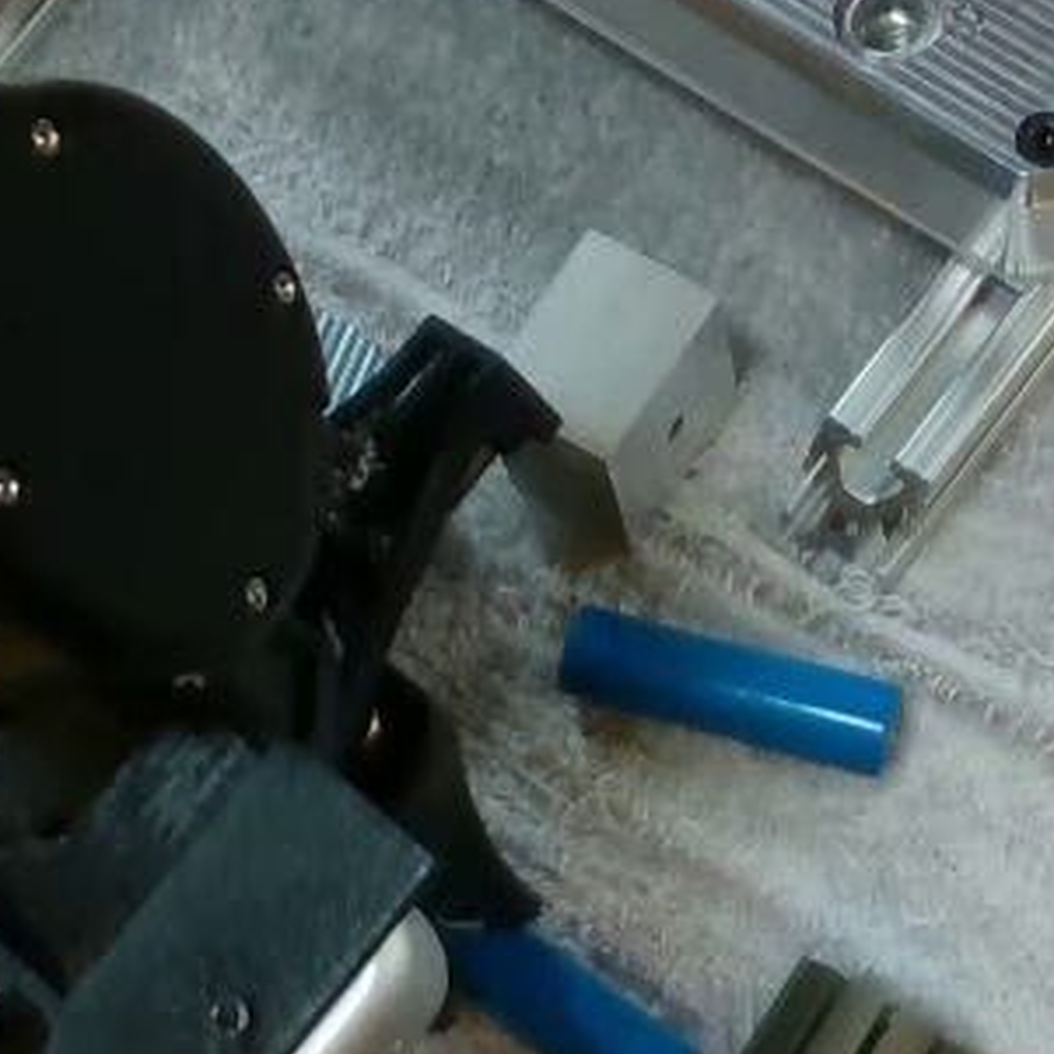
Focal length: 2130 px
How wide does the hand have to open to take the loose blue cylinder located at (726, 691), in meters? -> 0.019 meters
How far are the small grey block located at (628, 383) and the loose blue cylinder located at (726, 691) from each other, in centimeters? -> It's about 6.0 centimeters.
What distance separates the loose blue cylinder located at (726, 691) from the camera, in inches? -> The camera is 15.7 inches from the loose blue cylinder located at (726, 691).
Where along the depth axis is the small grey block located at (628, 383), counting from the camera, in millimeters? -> It's 389 millimeters away.
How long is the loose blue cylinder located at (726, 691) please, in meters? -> 0.066 meters, roughly.
